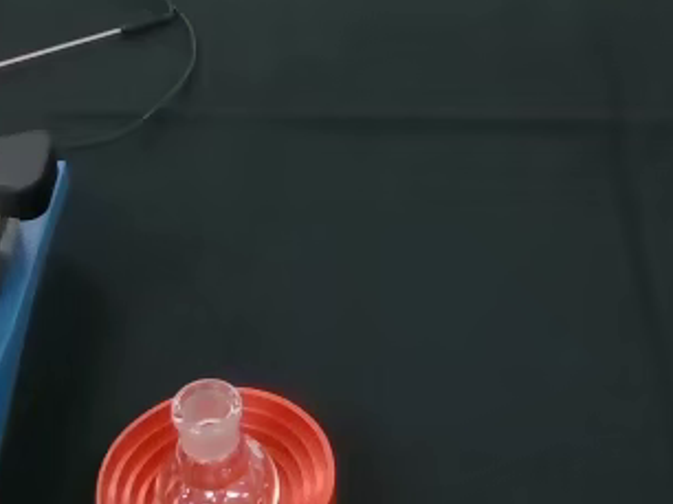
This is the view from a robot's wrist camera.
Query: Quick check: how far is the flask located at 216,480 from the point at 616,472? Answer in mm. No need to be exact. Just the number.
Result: 191
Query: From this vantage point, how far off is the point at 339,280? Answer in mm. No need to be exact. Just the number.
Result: 704
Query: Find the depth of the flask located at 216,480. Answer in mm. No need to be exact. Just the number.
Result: 539
